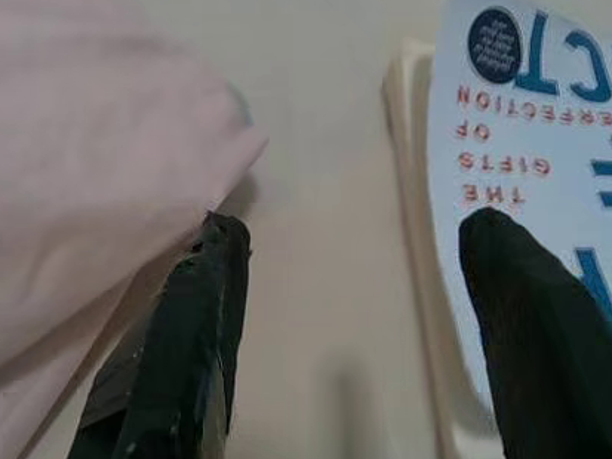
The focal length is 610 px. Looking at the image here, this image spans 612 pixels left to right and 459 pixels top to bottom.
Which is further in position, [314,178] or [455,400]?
[314,178]

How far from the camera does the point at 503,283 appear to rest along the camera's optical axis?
0.299 feet

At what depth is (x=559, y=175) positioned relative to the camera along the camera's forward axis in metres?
0.25

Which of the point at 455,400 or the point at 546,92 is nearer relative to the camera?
the point at 455,400

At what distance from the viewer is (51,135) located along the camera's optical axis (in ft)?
0.59

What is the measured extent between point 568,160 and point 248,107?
0.16 meters

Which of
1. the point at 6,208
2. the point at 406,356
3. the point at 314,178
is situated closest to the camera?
the point at 6,208

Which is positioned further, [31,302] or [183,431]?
[31,302]

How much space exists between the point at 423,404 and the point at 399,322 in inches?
1.30

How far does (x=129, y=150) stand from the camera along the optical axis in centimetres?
19.6

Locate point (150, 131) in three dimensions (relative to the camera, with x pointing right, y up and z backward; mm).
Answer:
(-53, 34, -203)

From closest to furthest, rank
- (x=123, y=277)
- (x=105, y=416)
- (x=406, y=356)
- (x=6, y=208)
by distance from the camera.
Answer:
1. (x=105, y=416)
2. (x=6, y=208)
3. (x=123, y=277)
4. (x=406, y=356)

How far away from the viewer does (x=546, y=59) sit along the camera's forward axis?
281mm

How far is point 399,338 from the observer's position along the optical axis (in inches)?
9.64

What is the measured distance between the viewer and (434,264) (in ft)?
0.80

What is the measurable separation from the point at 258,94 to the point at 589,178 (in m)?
0.17

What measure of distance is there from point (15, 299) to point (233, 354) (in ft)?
0.39

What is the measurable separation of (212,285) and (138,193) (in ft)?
0.40

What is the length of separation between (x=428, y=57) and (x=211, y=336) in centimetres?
24.2

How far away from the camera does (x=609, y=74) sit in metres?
0.29

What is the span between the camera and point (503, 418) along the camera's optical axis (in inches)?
3.43

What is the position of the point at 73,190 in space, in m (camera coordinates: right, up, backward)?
(-0.071, 0.012, -0.182)

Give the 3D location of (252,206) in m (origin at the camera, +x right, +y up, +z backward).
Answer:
(-0.025, 0.011, -0.280)
